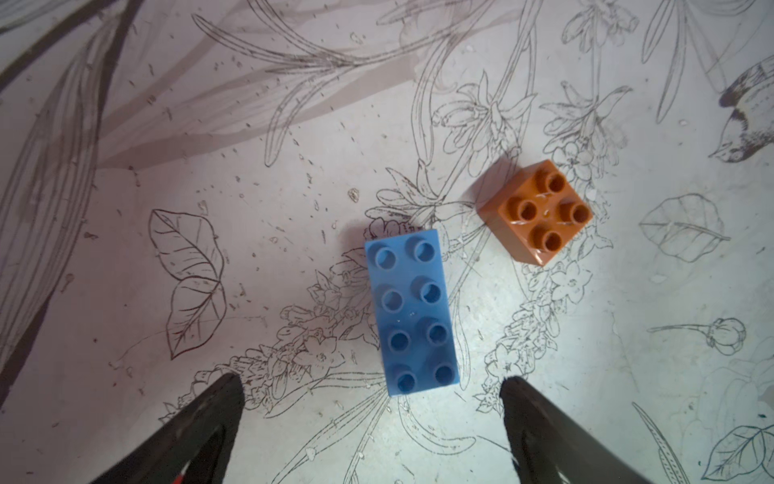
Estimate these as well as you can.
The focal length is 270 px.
(1) If a tool sweeps the orange-brown brick seen at column 536, row 214 rightward in the camera image, does the orange-brown brick seen at column 536, row 214 get closer to the blue brick seen at column 404, row 257?
Solution: no
(2) If the image's left-right axis were reversed, which side of the orange-brown brick seen at column 536, row 214 would the blue brick seen at column 404, row 257 be on: right or left?
Solution: right
